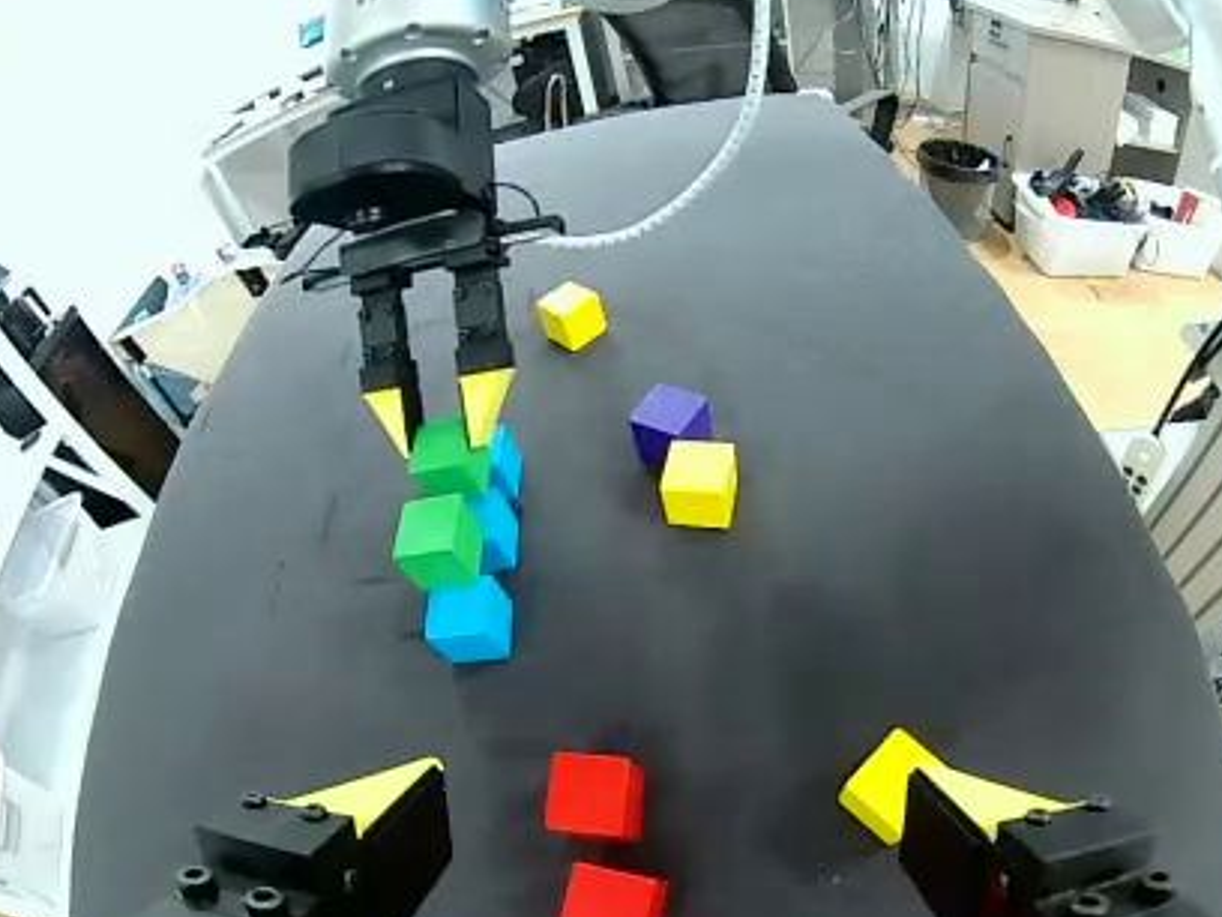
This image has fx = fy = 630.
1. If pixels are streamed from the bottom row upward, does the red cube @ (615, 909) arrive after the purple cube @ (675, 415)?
no
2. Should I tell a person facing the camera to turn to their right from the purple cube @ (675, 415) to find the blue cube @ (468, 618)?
yes
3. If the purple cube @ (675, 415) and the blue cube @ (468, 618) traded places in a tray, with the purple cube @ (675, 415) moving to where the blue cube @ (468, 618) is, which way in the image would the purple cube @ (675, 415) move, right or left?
left
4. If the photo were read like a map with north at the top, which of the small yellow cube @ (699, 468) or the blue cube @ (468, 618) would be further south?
the blue cube
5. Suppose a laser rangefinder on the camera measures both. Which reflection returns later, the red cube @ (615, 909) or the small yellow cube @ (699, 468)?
the small yellow cube
